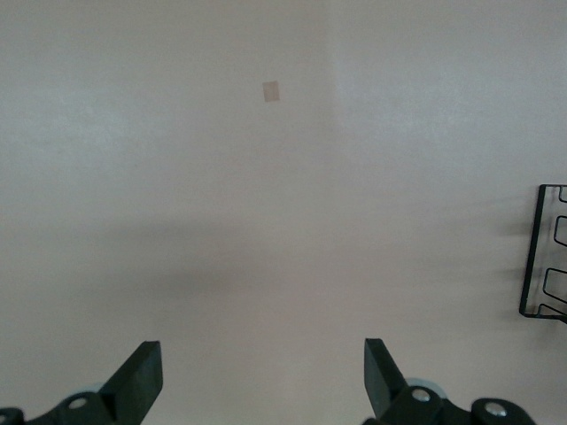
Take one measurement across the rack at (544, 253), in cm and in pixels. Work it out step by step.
True span ~ 22.9 cm
Edges: (543, 185), (543, 318)
Span in pixels = 318 - 185 = 133 px
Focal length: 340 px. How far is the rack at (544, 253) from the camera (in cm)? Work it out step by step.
Depth = focal length * true span / span in pixels = 340 * 22.9 / 133 = 58.5 cm
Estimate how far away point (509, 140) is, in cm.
54.3
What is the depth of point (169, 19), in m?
0.528
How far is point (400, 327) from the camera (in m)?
0.598
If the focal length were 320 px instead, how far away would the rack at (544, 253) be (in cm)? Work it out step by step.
Depth = focal length * true span / span in pixels = 320 * 22.9 / 133 = 55.1 cm
